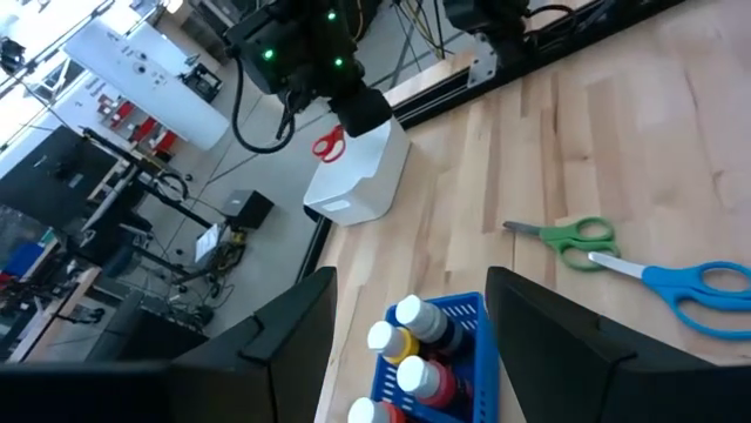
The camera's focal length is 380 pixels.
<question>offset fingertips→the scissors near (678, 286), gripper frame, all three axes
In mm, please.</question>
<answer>Shift 218 millimeters to the right, 94 millimeters down and 156 millimeters forward.</answer>
